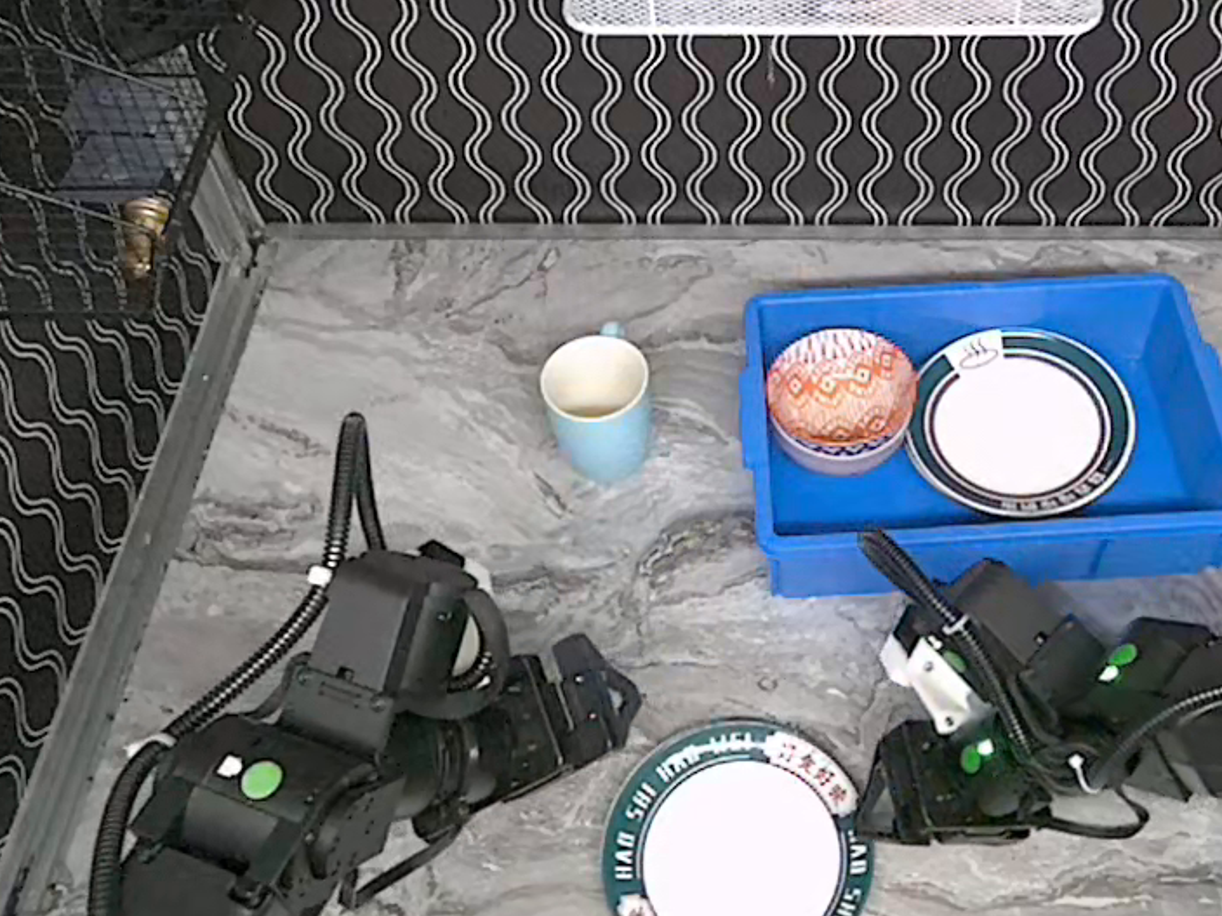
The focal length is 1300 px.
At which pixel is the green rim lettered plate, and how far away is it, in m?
(741, 856), 0.858 m
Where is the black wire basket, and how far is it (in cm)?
(40, 143), 95.4 cm
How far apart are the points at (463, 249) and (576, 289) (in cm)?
11.8
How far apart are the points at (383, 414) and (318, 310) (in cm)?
12.6
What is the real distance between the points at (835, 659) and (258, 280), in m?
0.662
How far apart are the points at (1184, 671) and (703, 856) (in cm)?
38.1
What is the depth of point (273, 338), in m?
1.149
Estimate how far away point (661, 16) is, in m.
0.925
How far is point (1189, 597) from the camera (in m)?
0.992
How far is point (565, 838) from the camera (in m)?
0.876
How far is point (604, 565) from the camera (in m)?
1.007
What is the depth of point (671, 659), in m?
0.957
